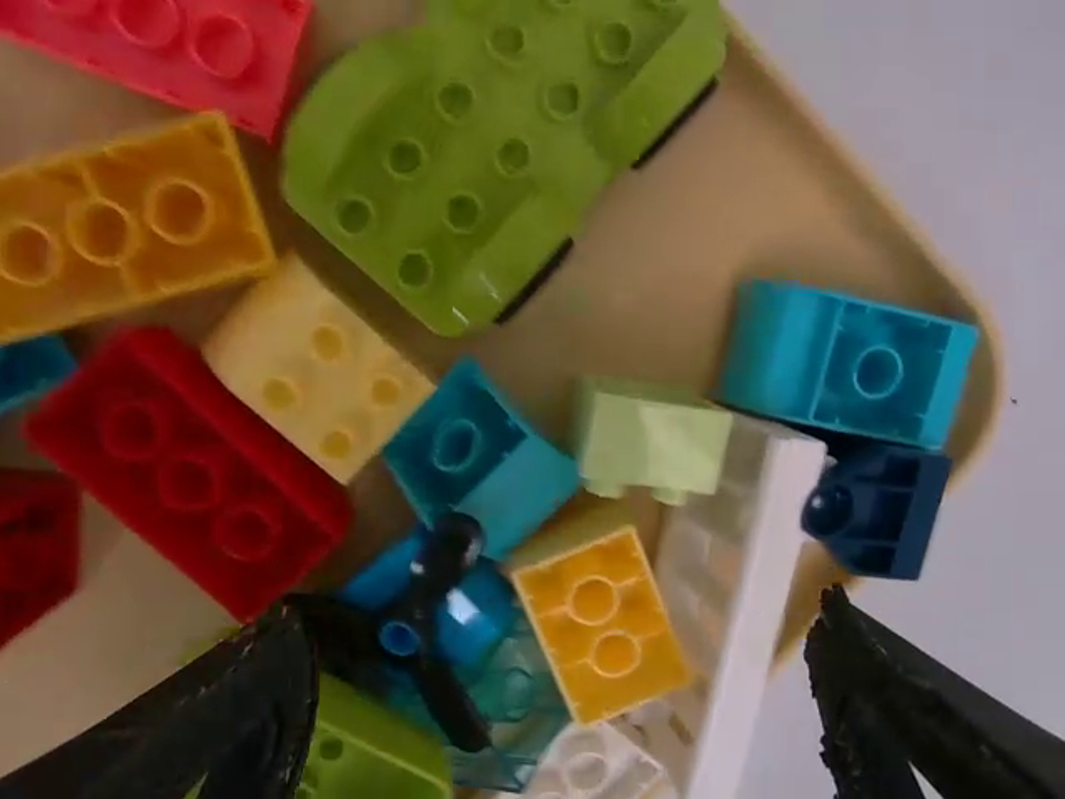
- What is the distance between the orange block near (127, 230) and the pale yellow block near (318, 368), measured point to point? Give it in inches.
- 1.9in
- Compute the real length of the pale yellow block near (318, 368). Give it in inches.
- 1.8in
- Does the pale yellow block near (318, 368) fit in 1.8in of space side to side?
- Yes
